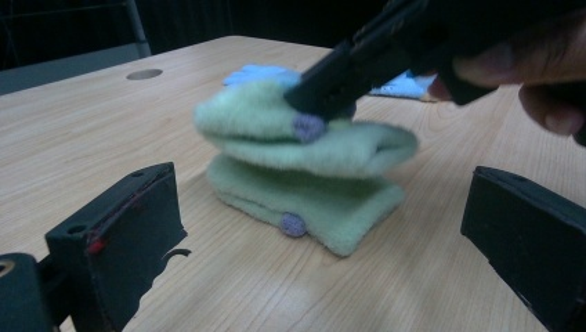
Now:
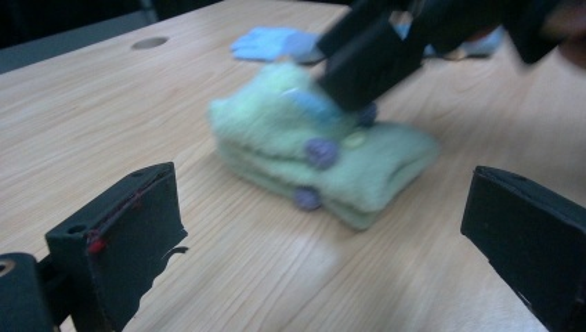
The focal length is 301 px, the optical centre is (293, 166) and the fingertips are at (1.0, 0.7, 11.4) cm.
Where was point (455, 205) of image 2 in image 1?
[431, 236]
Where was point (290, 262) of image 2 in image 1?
[276, 287]
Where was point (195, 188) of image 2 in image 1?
[185, 214]
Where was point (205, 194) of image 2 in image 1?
[194, 220]
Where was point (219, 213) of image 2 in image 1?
[207, 239]
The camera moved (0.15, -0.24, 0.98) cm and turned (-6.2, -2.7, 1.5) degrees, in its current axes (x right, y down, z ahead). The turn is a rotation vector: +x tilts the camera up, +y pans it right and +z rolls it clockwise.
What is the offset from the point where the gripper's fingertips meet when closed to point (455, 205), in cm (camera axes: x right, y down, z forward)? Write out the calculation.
In image 1: (431, 236)
Lens distortion: small
Without the rotation = (431, 236) rotated by (6.2, 2.7, -1.5) degrees = (447, 200)
Disparity in x = 447 - 455 = -8 px, too small to triangulate
Depth by eye: about 15.9 cm
Right of the camera = (x - centre x) * depth / focal length = (455 - 293) * 15.9 / 301 = 8.6 cm
Down from the camera = (y - centre y) * depth / focal length = (205 - 166) * 15.9 / 301 = 2.1 cm
Offset = (right, down, depth) - fingertips = (8.6, 2.1, 15.9) - (1.0, 0.7, 11.4) = (7.6, 1.4, 4.5) cm
Would the fingertips close on that exact spot? no
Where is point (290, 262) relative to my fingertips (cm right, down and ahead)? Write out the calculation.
In image 1: (276, 287)
Lens distortion: small
Without the rotation = (276, 287) rotated by (6.2, 2.7, -1.5) degrees = (293, 251)
Disparity in y = 251 - 262 = -11 px
Pixels from centre = 251 - 166 = 85 px
Depth = (focal length * move down - pixels from centre * move ahead) / disparity = (301 * (-0.24) - 85 * 0.98) / (-11) = (-72.24 - 83.3) / (-11) = -155.54 / (-11) = 14.1 cm
Right of the camera = (x - centre x) * depth / focal length = (290 - 293) * 14.1 / 301 = -0.1 cm
Down from the camera = (y - centre y) * depth / focal length = (262 - 166) * 14.1 / 301 = 4.5 cm
Offset = (right, down, depth) - fingertips = (-0.1, 4.5, 14.1) - (1.0, 0.7, 11.4) = (-1.1, 3.8, 2.7) cm
Would the fingertips close on that exact spot? no
